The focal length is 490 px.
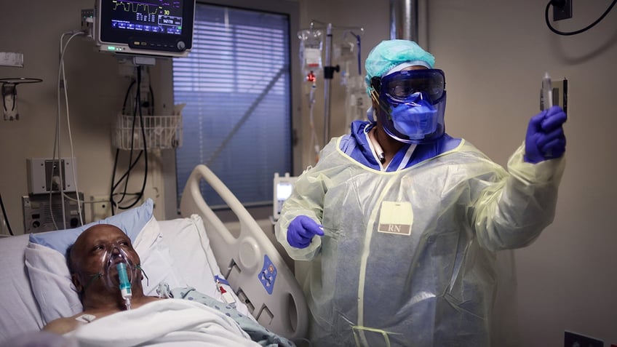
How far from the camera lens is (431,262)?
151 cm

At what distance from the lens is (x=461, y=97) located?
2270 millimetres

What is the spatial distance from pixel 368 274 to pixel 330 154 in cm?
47

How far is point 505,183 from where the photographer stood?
1364 mm

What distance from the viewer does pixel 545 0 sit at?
73.7 inches

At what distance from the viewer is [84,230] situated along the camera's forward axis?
184 cm

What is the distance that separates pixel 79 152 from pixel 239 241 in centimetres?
95

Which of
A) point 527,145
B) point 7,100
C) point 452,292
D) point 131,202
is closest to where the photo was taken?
point 527,145

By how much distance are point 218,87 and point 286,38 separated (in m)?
0.54

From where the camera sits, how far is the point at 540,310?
1.98 metres

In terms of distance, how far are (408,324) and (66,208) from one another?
168 centimetres

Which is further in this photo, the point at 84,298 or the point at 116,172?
the point at 116,172

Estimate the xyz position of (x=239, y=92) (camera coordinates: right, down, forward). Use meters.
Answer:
(-0.41, -0.49, 2.94)

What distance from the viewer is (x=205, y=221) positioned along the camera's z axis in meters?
2.31

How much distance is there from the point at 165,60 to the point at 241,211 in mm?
1042

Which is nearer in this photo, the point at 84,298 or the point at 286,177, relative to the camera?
the point at 84,298

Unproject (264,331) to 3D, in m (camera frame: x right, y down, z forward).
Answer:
(-0.15, 0.55, 1.71)

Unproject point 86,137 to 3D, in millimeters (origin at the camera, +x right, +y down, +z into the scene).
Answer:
(-1083, -174, 2396)

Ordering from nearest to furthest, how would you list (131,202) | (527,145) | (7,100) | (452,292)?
(527,145)
(452,292)
(7,100)
(131,202)

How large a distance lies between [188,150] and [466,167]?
1.75 m

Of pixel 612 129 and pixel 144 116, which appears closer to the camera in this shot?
pixel 612 129

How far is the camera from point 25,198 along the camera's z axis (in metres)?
2.24

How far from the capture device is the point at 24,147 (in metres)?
2.26
